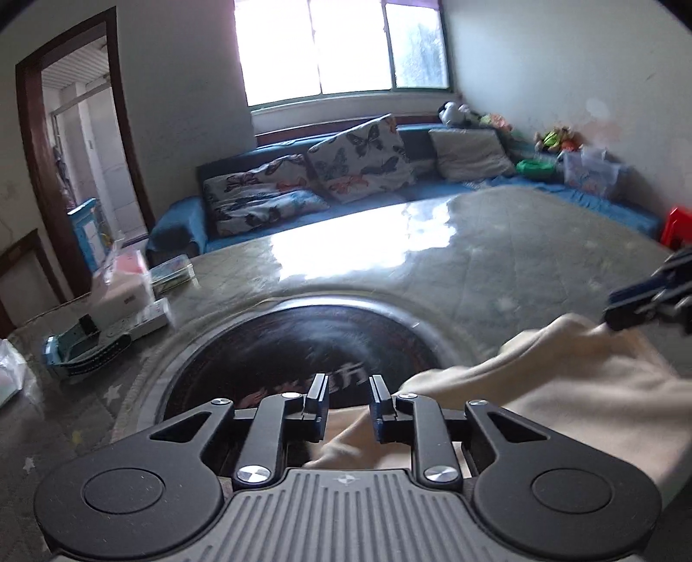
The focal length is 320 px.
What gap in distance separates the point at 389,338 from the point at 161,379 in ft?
0.685

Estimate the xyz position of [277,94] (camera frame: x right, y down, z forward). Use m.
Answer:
(-0.602, -1.788, 2.254)

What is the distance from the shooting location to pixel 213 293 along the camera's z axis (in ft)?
1.212

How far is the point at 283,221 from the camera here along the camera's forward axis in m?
1.544

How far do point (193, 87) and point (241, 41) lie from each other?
98.1cm

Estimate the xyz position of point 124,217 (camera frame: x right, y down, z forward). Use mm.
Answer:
(-2928, -1138, 3347)

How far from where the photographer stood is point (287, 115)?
7.414 feet

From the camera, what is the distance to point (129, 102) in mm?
1320

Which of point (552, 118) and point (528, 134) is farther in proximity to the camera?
point (528, 134)

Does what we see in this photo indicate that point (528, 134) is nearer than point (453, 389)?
No

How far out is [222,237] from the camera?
1.481 m

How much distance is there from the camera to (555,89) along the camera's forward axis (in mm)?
1587

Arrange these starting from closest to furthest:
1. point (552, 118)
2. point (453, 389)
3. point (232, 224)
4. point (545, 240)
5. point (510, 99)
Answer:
point (453, 389) < point (545, 240) < point (232, 224) < point (552, 118) < point (510, 99)

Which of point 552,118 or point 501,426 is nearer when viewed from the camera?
point 501,426

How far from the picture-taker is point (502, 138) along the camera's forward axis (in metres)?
2.102

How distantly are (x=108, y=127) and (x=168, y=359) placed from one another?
14.572 feet

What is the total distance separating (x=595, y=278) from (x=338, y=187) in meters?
1.652

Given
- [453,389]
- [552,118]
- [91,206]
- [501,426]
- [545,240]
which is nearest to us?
[501,426]

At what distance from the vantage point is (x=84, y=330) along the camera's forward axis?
0.300 m

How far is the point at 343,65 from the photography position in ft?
7.496

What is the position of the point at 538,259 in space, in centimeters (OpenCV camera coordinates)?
(23.2, -5.5, 34.1)

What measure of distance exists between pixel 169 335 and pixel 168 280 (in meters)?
0.122

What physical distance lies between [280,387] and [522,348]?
6.96 inches
